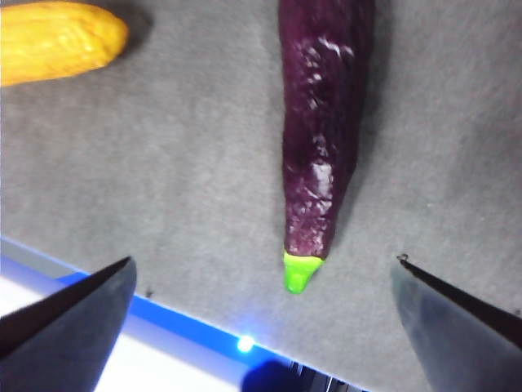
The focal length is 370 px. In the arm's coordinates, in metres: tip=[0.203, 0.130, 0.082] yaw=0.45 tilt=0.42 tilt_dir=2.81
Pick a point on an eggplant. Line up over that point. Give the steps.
Eggplant: pixel (325, 34)
Spot straight below the gripper: (296, 240)
Offset right in the image: about 0.014 m
Offset up in the image: about 0.090 m
Image right, in the arm's axes = (cos(yaw), sin(yaw)) = (cos(0.45), sin(0.45)) = (0.900, 0.435)
Image up, in the arm's axes = (-sin(yaw), cos(yaw)) = (-0.435, 0.900)
Move = offset right * image right + offset up * image up = 0.014 * (0.900, 0.435) + 0.090 * (-0.435, 0.900) = (-0.027, 0.087) m
Goal = tip + move = (0.203, 0.130) + (-0.027, 0.087) = (0.176, 0.217) m
Distance to move = sqrt((-0.027)^2 + 0.087^2) = 0.091 m
Lined up before moving (within 0.02 m)? 0.091 >= 0.02, so no
